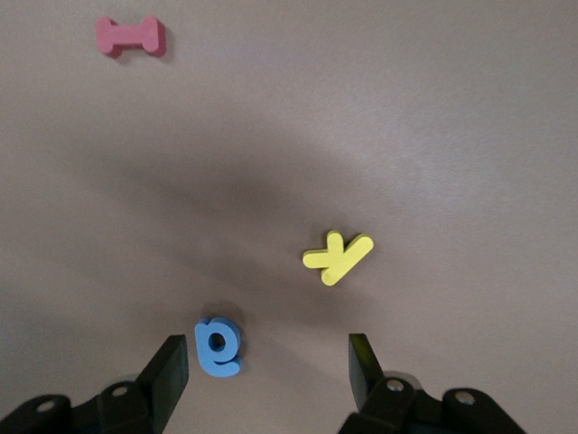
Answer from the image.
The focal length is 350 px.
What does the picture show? A black two-fingered gripper is over a plain greyish surface with a pink bone-shaped piece, a yellow letter y and a blue letter-shaped piece on it.
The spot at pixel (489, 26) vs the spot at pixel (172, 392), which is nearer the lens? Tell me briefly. Closer: the spot at pixel (172, 392)
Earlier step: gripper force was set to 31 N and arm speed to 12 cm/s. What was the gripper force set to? 31 N
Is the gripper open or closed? The gripper is open.
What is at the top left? A pink bone-shaped piece
